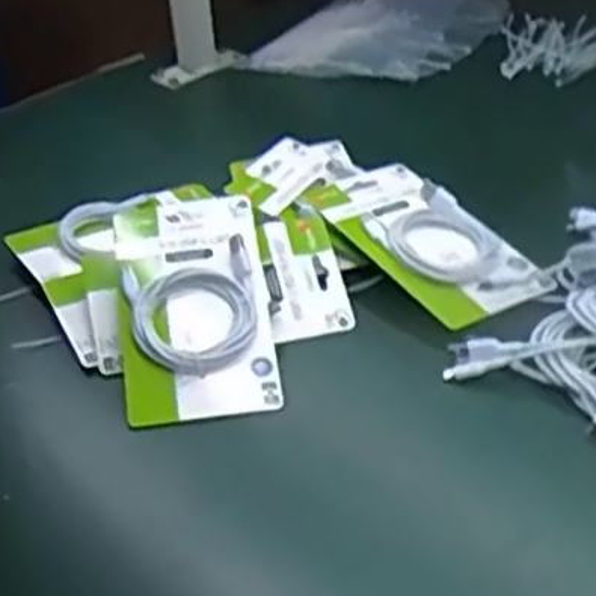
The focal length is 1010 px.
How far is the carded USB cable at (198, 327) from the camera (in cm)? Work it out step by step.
Opposite edges: (178, 199), (207, 420)
Real size ≈ 15.3 cm
Apparent size = √((207 - 178)² + (420 - 199)²) = 223 px
Depth = focal length × real size / apparent size = 1010 × 15.3 / 223 = 69.3 cm
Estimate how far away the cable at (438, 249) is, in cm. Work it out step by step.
Opposite edges: (349, 176), (505, 311)
Real size ≈ 15.0 cm
Apparent size = √((505 - 349)² + (311 - 176)²) = 206 px
Depth = focal length × real size / apparent size = 1010 × 15.0 / 206 = 73.5 cm
